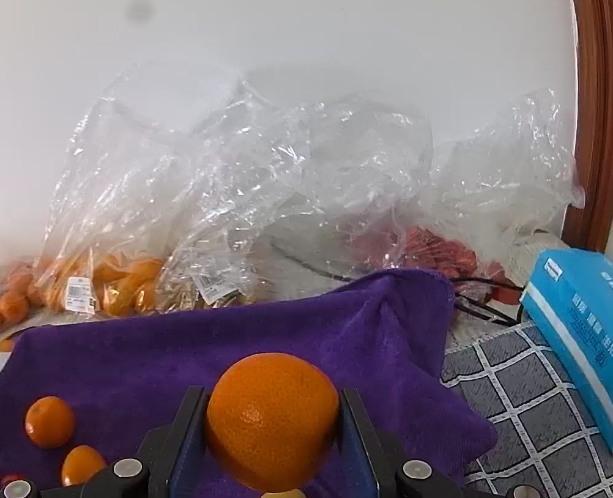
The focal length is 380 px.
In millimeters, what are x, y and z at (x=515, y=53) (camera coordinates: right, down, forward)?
(256, -246, 364)

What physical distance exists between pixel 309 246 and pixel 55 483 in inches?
10.51

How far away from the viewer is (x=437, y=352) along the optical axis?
10.14 inches

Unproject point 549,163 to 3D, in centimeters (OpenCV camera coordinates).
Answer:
(24.3, -9.3, 31.5)

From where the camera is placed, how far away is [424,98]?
388 millimetres

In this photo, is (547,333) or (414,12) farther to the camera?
(414,12)

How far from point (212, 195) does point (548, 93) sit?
359mm

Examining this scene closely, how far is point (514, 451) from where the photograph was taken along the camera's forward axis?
18.5 centimetres

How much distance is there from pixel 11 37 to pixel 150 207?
30.2 centimetres

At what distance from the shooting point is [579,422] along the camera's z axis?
0.180 meters

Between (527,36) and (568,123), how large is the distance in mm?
131

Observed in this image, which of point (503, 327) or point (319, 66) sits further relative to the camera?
point (319, 66)

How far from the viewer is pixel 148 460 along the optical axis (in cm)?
7.0

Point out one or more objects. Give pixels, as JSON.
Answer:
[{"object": "blue tissue pack", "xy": [609, 350]}]

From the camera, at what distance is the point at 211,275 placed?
31.9 cm

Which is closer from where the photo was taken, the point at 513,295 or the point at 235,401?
the point at 235,401

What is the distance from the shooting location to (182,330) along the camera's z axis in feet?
0.921

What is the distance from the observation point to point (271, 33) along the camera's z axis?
1.139 feet
